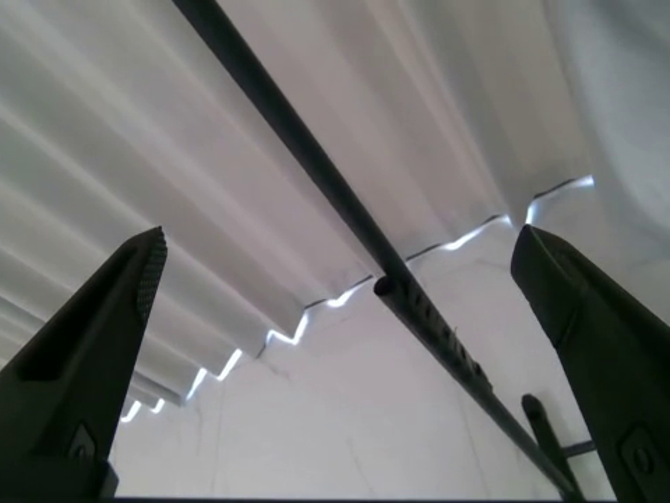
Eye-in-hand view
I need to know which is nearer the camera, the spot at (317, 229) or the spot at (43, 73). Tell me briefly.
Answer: Should be the spot at (43, 73).
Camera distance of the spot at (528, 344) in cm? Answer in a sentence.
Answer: It's roughly 113.5 cm from the lens.
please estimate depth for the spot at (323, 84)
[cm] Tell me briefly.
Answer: Maybe 102.8 cm.
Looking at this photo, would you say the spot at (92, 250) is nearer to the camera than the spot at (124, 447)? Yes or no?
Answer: Yes.
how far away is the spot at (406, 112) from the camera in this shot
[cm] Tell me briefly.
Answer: Maybe 109.7 cm.
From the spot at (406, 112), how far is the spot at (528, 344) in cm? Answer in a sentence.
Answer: The distance is about 63.5 cm.
